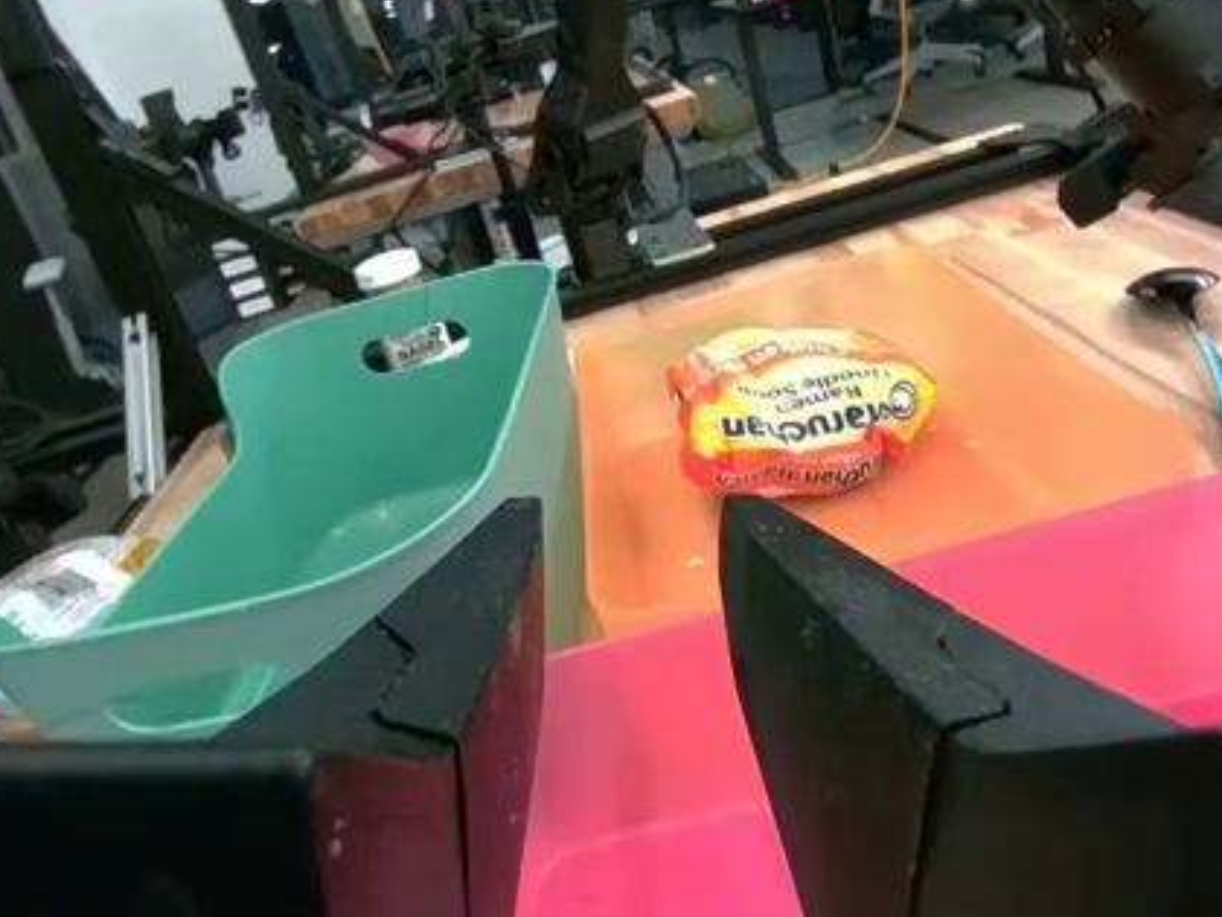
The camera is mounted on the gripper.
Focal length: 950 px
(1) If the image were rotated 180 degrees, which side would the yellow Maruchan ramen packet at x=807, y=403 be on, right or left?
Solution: Left.
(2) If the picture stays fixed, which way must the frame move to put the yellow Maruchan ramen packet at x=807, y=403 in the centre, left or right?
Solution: Right.
